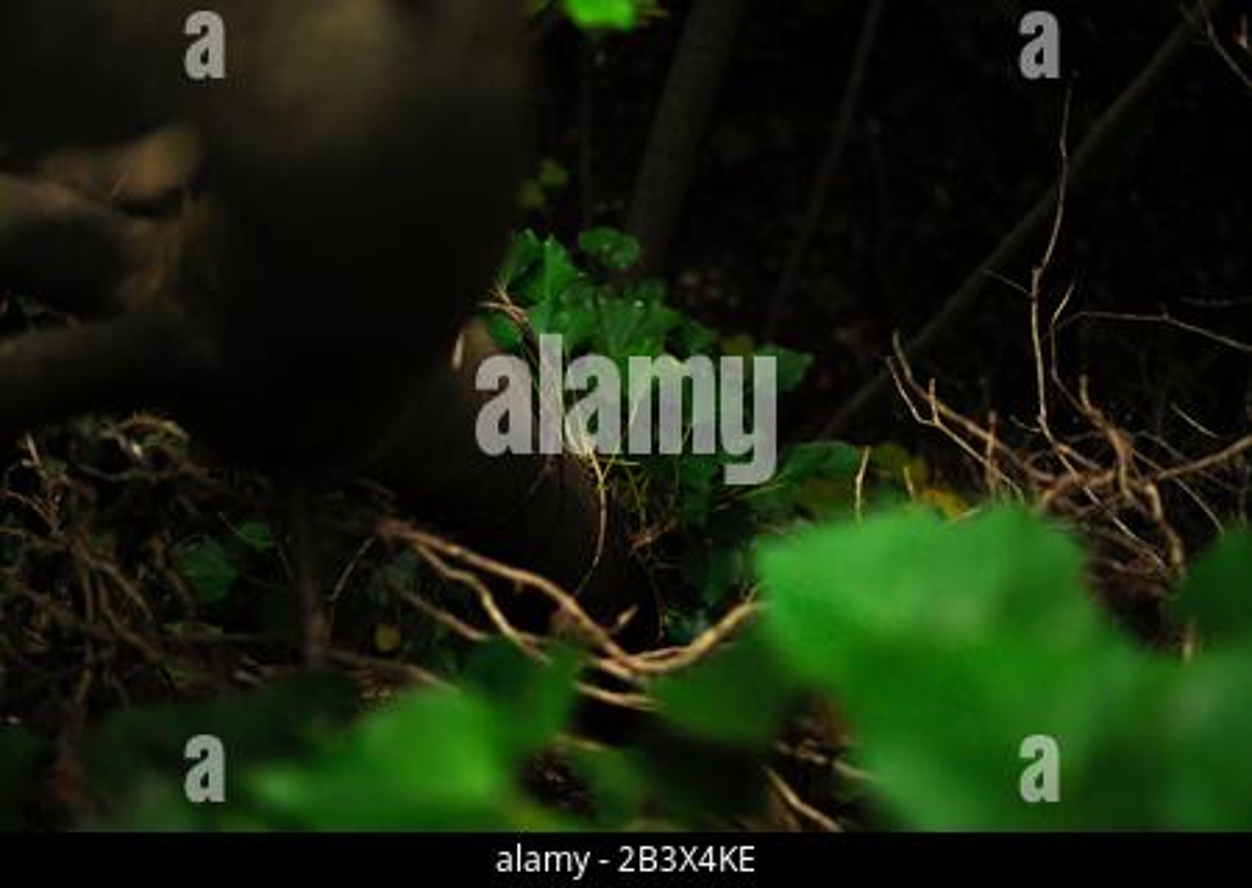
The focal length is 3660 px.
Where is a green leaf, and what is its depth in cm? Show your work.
Location: (966, 666)
Edge pixels: (772, 544), (1150, 778)
Apparent span = √((1150 − 772)² + (778 − 544)²) = 445 px
True span ≈ 9.0 cm
Distance from the camera = focal length × true span ÷ apparent span = 3660 × 9.0 ÷ 445 = 74.0 cm
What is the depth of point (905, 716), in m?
0.735
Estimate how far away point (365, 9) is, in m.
0.885
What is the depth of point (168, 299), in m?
0.949
